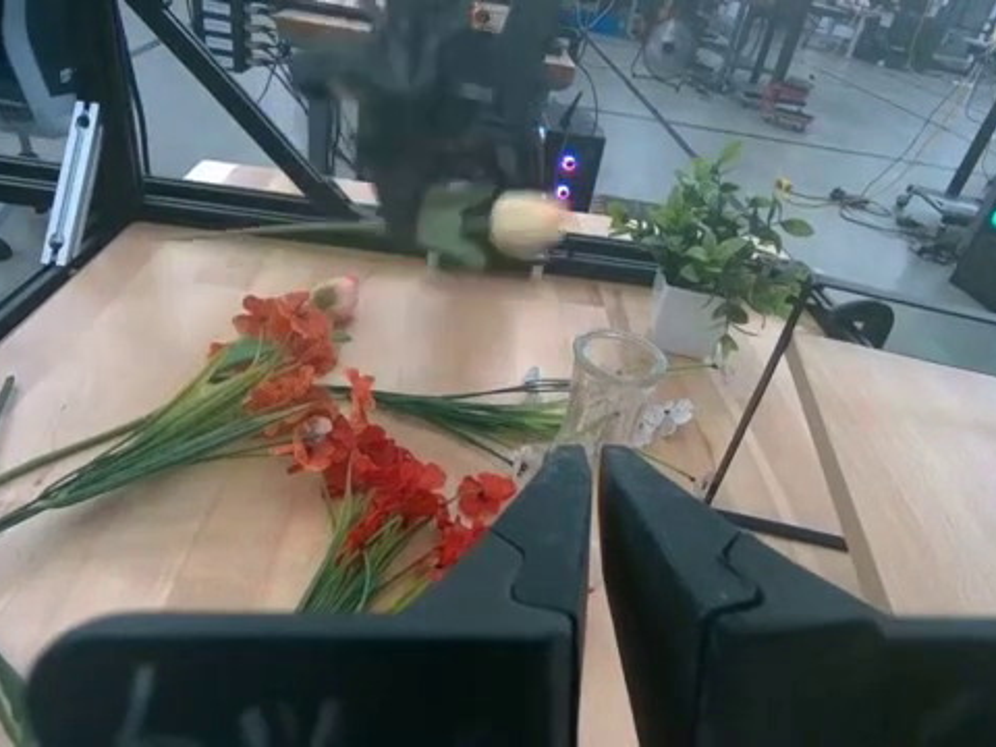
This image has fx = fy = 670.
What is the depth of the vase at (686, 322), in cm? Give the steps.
True size ≈ 6.1 cm
Endpoints: (654, 308), (718, 336)
Size in the image = √((718 − 654)² + (336 − 308)²) = 70 px
Distance = focal length × true size ÷ size in the image = 670 × 6.1 ÷ 70 = 58.4 cm
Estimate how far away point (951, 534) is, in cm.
25.0
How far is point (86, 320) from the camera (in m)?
0.506
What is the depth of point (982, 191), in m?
3.587
